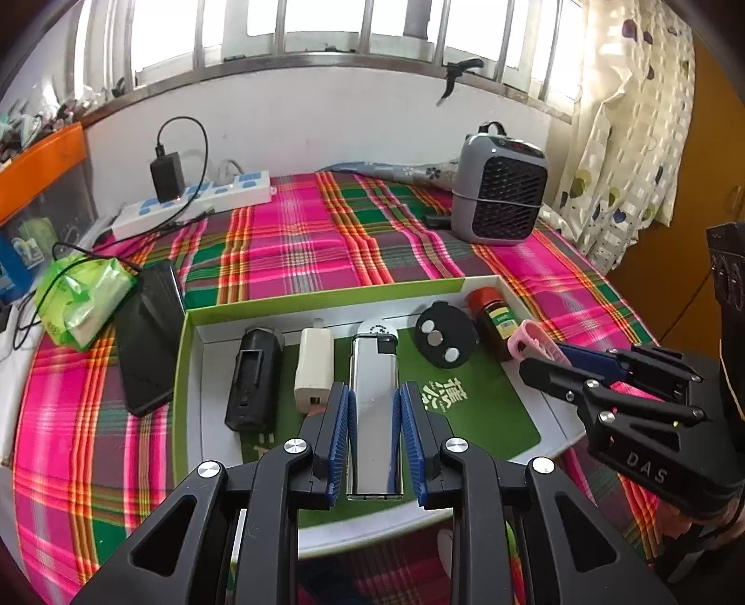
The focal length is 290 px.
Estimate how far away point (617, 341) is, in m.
0.234
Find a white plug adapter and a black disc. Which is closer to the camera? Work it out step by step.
White plug adapter: at (315, 368), depth ≈ 14.6 cm
Black disc: at (444, 337), depth ≈ 18.9 cm
Depths: 14.6 < 18.9
Closer: white plug adapter
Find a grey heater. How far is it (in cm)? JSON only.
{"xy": [500, 191], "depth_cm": 26.4}
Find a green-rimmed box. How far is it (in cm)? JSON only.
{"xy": [326, 295], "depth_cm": 18.4}
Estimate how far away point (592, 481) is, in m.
0.137
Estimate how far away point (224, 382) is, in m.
0.165
